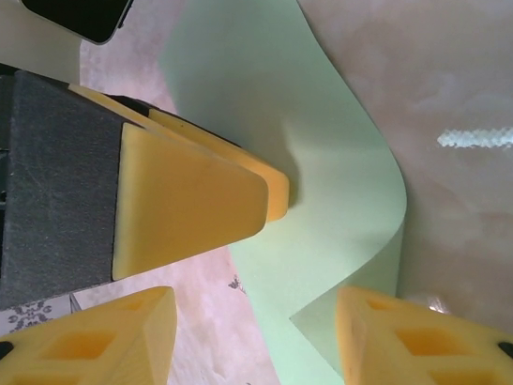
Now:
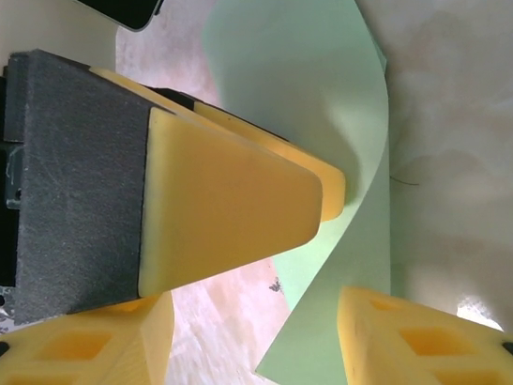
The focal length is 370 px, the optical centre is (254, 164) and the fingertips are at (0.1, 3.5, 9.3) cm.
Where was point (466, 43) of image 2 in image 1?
[390, 49]
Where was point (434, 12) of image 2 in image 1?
[365, 20]
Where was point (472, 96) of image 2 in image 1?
[395, 97]
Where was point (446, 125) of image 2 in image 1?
[376, 124]
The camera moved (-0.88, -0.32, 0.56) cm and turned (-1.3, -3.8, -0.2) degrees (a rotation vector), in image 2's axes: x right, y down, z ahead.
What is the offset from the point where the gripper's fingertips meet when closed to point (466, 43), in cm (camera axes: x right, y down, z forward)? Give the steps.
Match in image 1: (390, 49)
Lens distortion: small
With the camera's turn undone = (390, 49) rotated by (1.3, 3.8, 0.2) degrees = (420, 37)
Shift in x = 420 - 466 = -46 px
Pixels from centre = 420 - 254 = 166 px
Depth = (focal length * move right - pixels from centre * move ahead) / shift = (370 * (-0.88) - 166 * 0.56) / (-46) = (-325.6 - 92.96) / (-46) = -418.56 / (-46) = 9.1 cm
Right of the camera = (x - centre x) * depth / focal length = (466 - 254) * 9.1 / 370 = 5.2 cm
Down from the camera = (y - centre y) * depth / focal length = (43 - 164) * 9.1 / 370 = -3.0 cm
Offset = (right, down, depth) - fingertips = (5.2, -3.0, 9.1) - (0.1, 3.5, 9.3) = (5.1, -6.5, -0.2) cm
Between the fingers? no
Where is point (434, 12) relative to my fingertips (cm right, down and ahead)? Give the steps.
Match in image 1: (365, 20)
Lens distortion: small
With the camera's turn undone = (365, 20) rotated by (1.3, 3.8, 0.2) degrees = (394, 7)
Shift in x = 394 - 434 = -40 px
Pixels from centre = 394 - 254 = 140 px
Depth = (focal length * move right - pixels from centre * move ahead) / shift = (370 * (-0.88) - 140 * 0.56) / (-40) = (-325.6 - 78.4) / (-40) = -404 / (-40) = 10.1 cm
Right of the camera = (x - centre x) * depth / focal length = (434 - 254) * 10.1 / 370 = 4.9 cm
Down from the camera = (y - centre y) * depth / focal length = (12 - 164) * 10.1 / 370 = -4.1 cm
Offset = (right, down, depth) - fingertips = (4.9, -4.1, 10.1) - (0.1, 3.5, 9.3) = (4.8, -7.6, 0.8) cm
Between the fingers? no
